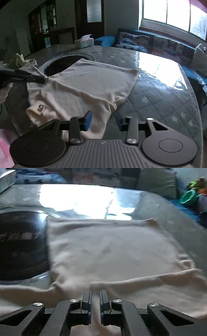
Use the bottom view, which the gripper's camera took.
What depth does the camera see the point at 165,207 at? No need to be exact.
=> ~608 millimetres
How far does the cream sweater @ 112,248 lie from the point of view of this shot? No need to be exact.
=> ~306 millimetres
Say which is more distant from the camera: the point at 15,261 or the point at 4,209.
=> the point at 4,209
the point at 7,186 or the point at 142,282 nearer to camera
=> the point at 142,282
